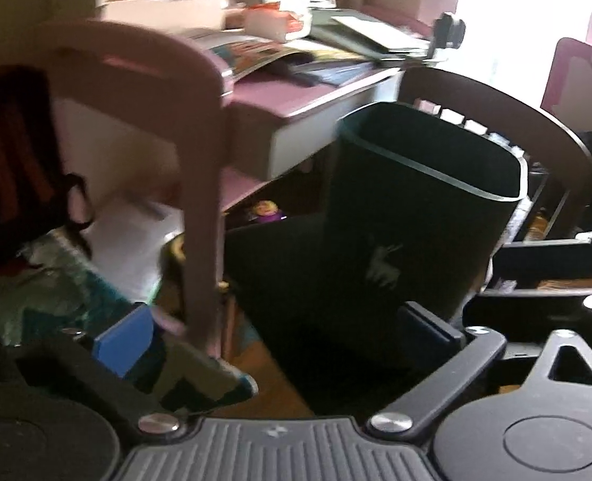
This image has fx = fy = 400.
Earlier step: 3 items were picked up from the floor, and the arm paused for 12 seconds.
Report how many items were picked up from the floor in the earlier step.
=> 3 items were picked up from the floor.
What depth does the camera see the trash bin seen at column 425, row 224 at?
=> 37.8 cm
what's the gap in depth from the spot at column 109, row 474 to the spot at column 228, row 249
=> 63.5 cm
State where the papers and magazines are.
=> On top of the pink desk
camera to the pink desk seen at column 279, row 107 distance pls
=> 44.5 cm
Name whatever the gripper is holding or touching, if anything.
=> Nothing clearly visible
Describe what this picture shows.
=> A gripper faces a dark bin standing on a dark surface, with a cluttered pink desk behind it and chairs on either side.
